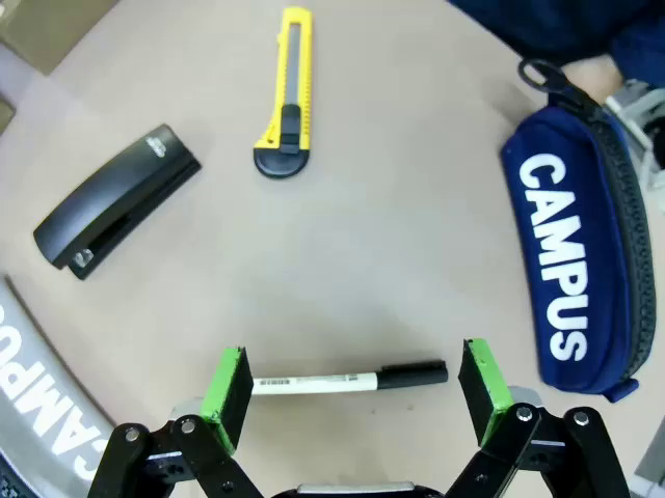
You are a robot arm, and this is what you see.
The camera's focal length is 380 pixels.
(1) Depth to the marker located at (x=313, y=381), please.
Solution: The marker located at (x=313, y=381) is at a depth of 23.4 cm.
(2) Find the depth of the navy case located at (x=577, y=270).
Solution: Seen from the camera, the navy case located at (x=577, y=270) lies at a depth of 23.1 cm.
(3) Depth of the spot at (x=366, y=19) from the viewer?
Solution: From where the picture was taken, the spot at (x=366, y=19) is about 27.4 cm away.
(4) Which is further off, the spot at (x=556, y=396) or the spot at (x=484, y=372)?
Solution: Comparing the spot at (x=556, y=396) with the spot at (x=484, y=372), the object at greater depth is the spot at (x=556, y=396).
(5) Need depth of the spot at (x=510, y=289) from the camera.
Solution: The range from the camera to the spot at (x=510, y=289) is 26.3 cm.
(6) Looking at this photo, is the spot at (x=295, y=222) or the spot at (x=133, y=164) farther from where the picture was taken?
Solution: Out of the spot at (x=295, y=222) and the spot at (x=133, y=164), the one further from the camera is the spot at (x=295, y=222).
(7) What is the distance between the camera and the spot at (x=415, y=38)?
Solution: The depth of the spot at (x=415, y=38) is 27.7 cm.
